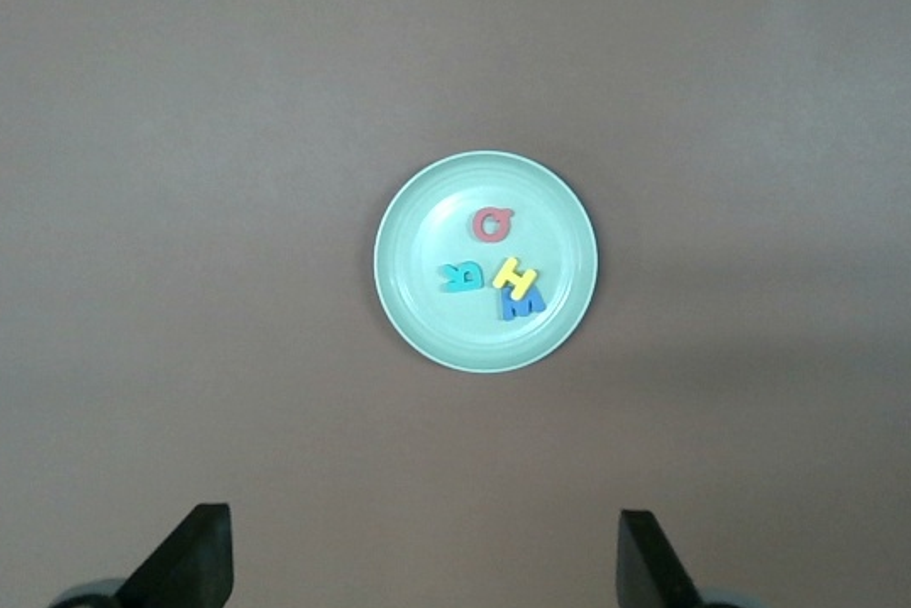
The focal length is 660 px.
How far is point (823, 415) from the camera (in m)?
0.622
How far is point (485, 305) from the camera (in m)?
0.612
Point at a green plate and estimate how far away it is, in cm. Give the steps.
Position in the image: (474, 210)
Edge pixels: (375, 261), (596, 261)
Apparent span = 596 − 375 = 221 px
Physical span ≈ 19.8 cm
Distance from the camera = focal length × physical span ÷ apparent span = 660 × 19.8 ÷ 221 = 59.1 cm
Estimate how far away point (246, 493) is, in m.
0.652
